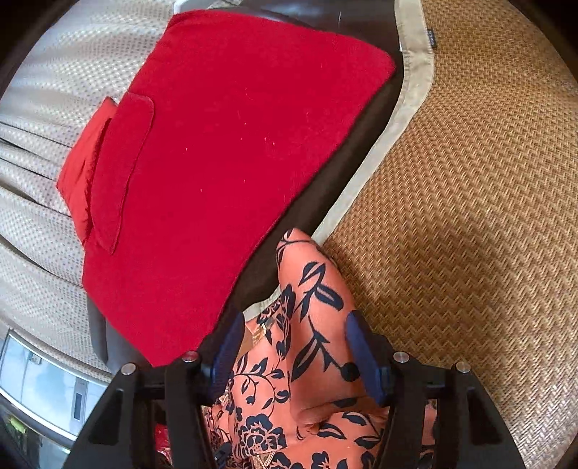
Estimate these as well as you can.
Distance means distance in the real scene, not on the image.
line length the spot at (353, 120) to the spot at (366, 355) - 12in.
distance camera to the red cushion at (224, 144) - 12in.
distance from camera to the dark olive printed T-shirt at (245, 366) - Not in the image.
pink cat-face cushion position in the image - Not visible.
